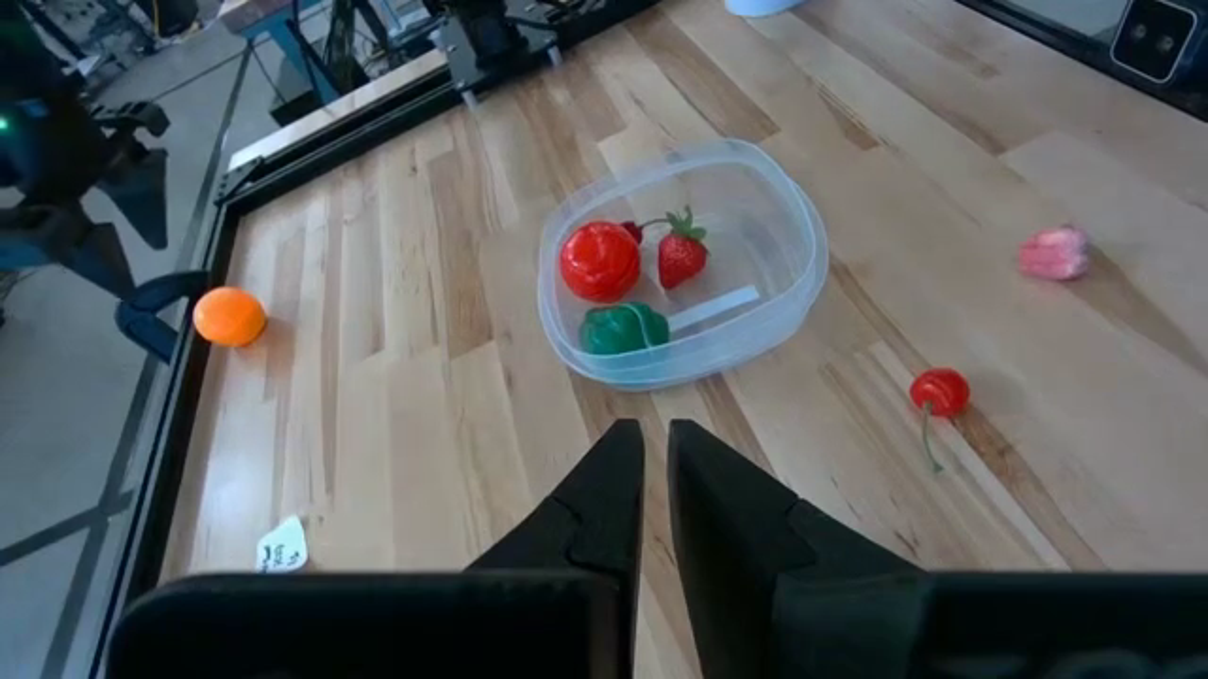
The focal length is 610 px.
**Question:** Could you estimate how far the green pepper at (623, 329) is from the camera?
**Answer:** ~35.7 cm

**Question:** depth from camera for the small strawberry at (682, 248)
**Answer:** ~39.5 cm

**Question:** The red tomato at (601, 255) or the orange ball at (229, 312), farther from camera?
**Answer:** The orange ball

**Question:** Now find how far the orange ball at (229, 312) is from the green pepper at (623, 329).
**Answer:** ~37.0 cm

